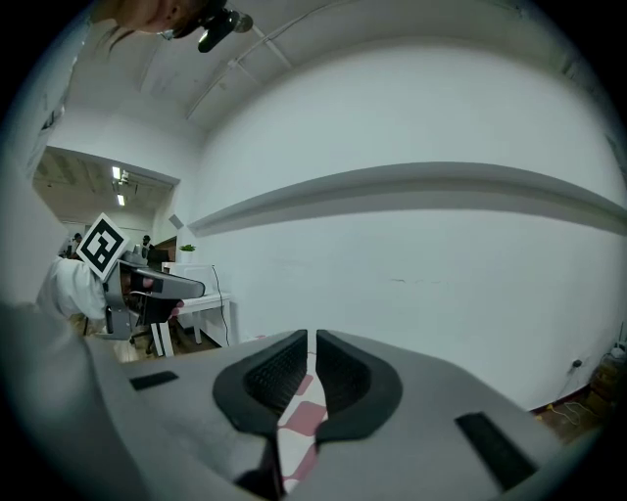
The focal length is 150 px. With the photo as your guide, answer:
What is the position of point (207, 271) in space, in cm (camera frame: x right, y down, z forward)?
(-83.5, 12.2, 101.2)

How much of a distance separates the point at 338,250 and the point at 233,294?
1.023 meters

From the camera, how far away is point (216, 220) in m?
1.417

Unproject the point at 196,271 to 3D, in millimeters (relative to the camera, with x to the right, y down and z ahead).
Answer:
(-862, 114, 920)

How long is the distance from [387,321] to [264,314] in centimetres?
82.9

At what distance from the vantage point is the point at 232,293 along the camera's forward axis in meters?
1.220

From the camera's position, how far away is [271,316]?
0.987 meters

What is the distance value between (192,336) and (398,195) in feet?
8.289

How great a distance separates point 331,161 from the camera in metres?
0.654

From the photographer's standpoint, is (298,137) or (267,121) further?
(267,121)

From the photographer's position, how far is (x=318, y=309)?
821 mm

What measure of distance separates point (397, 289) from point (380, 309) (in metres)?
0.129

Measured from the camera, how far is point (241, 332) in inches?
45.64

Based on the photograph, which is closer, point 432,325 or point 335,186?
point 432,325

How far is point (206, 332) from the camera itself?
1.476 meters

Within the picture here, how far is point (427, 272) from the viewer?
22.68 inches

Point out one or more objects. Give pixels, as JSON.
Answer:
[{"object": "cloth", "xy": [302, 417]}]

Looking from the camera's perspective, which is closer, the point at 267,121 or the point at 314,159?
the point at 314,159
